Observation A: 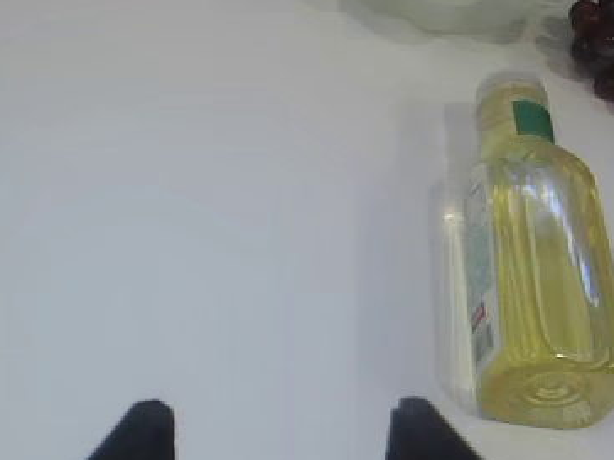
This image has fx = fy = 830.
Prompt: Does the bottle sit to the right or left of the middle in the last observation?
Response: right

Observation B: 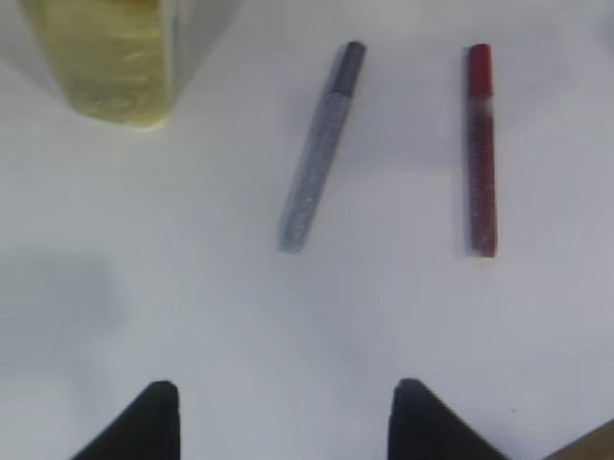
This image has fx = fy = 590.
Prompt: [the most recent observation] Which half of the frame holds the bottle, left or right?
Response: left

